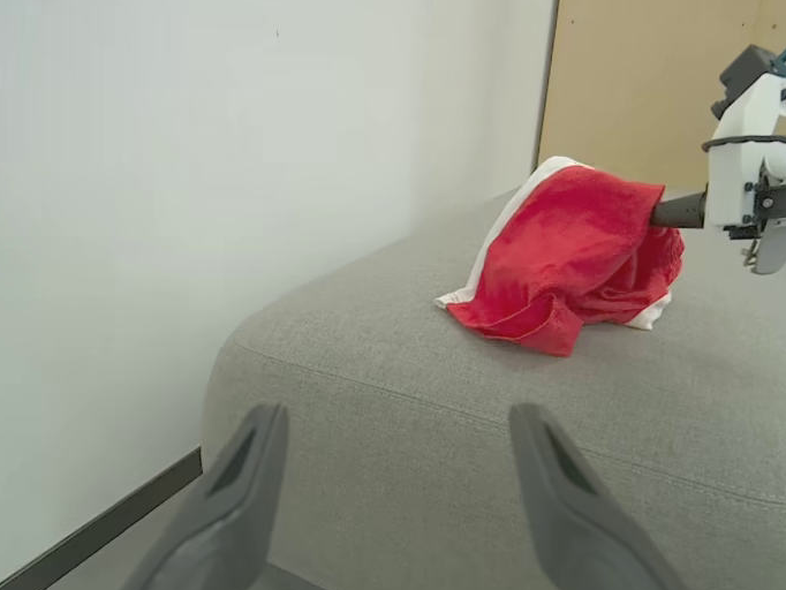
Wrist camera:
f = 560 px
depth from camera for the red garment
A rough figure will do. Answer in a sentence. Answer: The depth is 407 mm.
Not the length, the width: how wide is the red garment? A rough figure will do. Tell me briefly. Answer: Maybe 129 mm.
